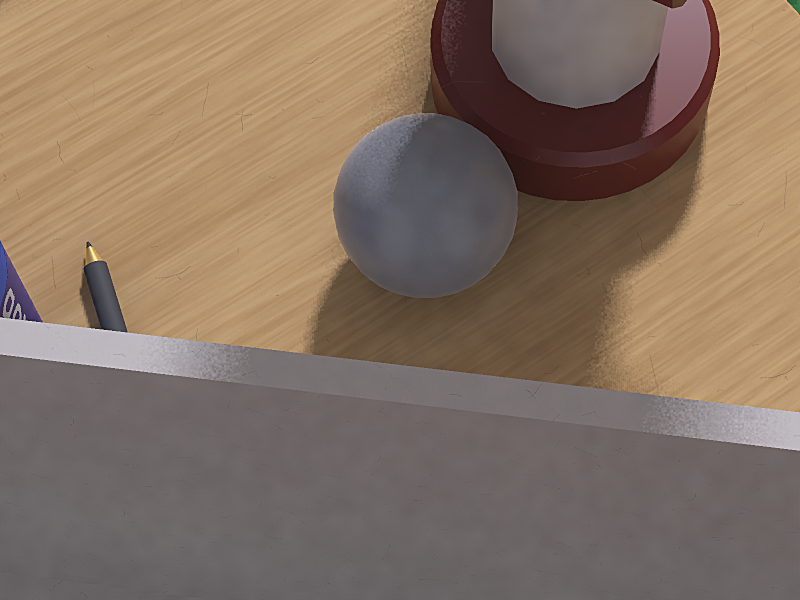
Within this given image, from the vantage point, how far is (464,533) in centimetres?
51.3

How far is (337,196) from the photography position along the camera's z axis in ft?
2.106

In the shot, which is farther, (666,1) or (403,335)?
(403,335)

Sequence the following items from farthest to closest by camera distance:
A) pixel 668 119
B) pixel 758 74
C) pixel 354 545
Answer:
pixel 758 74, pixel 668 119, pixel 354 545

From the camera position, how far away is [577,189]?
2.219 ft

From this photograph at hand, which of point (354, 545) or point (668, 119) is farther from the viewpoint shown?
point (668, 119)

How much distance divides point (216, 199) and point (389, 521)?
21.9 cm

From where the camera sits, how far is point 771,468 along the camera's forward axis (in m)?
0.429

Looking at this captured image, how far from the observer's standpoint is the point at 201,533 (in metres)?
0.551

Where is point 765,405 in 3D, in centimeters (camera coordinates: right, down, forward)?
(13.2, 3.8, 65.4)

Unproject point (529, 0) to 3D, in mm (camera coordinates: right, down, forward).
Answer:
(44, -102, 615)

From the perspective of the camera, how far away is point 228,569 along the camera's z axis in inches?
23.07

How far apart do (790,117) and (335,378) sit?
1.097ft

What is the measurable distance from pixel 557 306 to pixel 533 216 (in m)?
0.038

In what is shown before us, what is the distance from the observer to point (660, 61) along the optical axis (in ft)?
2.208

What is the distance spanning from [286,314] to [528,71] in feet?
0.415

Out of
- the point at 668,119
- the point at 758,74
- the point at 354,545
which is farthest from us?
the point at 758,74

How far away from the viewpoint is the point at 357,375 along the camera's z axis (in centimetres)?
42.6

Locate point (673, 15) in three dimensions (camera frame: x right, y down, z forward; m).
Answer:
(0.103, -0.107, 0.681)

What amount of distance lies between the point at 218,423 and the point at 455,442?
0.198ft

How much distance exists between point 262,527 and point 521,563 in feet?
0.253

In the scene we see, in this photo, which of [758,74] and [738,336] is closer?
[738,336]

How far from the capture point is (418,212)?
620 millimetres
